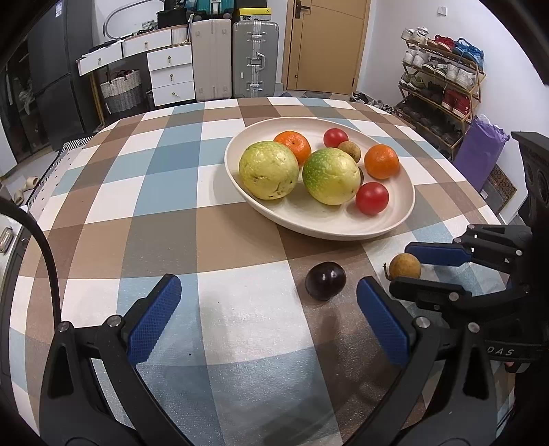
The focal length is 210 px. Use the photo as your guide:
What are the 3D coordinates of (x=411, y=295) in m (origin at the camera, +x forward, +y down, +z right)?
(0.120, 0.059, 0.105)

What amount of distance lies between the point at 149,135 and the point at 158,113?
0.369 ft

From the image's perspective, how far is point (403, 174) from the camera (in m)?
0.227

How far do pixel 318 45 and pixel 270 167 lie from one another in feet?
8.166

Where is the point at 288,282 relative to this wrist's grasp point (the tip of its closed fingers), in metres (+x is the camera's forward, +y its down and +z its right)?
(0.031, 0.018, 0.016)

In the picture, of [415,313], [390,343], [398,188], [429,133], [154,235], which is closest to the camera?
[390,343]

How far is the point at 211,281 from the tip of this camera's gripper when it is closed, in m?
0.055

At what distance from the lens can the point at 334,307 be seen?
14.7 centimetres

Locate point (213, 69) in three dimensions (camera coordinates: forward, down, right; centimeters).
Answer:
(140.2, -121.2, -45.7)

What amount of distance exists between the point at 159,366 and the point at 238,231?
136mm

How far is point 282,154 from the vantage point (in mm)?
178

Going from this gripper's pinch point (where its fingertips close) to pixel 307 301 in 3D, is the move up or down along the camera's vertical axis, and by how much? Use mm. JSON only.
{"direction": "down", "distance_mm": 31}

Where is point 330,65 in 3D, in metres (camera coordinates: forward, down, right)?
(1.939, -1.763, 0.725)

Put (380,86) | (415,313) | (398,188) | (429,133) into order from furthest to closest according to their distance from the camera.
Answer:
1. (380,86)
2. (429,133)
3. (398,188)
4. (415,313)

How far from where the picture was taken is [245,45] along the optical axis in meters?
1.277

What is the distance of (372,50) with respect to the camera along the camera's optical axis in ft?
5.683

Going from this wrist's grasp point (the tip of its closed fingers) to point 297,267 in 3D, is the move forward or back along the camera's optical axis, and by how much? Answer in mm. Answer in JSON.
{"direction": "forward", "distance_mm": 40}

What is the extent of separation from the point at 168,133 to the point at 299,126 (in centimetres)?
21.9

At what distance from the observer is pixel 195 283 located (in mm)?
154

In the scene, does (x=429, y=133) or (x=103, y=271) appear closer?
(x=103, y=271)

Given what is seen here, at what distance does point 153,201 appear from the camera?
210mm

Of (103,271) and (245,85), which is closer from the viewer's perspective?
(103,271)

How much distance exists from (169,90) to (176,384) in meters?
1.982

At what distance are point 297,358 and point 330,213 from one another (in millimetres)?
141

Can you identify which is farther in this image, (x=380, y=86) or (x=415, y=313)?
(x=380, y=86)

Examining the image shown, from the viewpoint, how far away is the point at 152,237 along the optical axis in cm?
17.9

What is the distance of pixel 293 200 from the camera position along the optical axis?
217 mm
